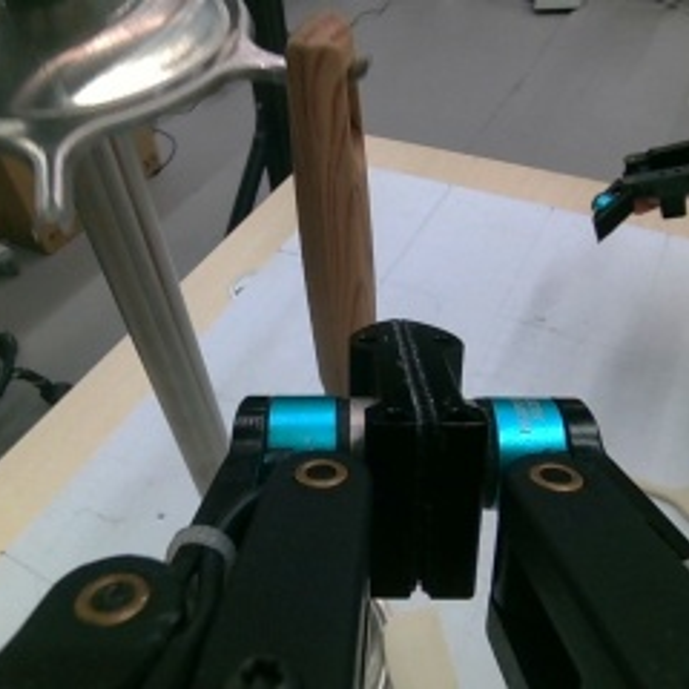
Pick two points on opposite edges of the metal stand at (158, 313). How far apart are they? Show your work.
True size ≈ 1.7 cm
Endpoints: (128, 324), (185, 305)
Apparent size = √((185 - 128)² + (324 - 305)²) = 60 px
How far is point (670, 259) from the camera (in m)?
0.65
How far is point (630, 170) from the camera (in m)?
0.47
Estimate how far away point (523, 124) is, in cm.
204.8
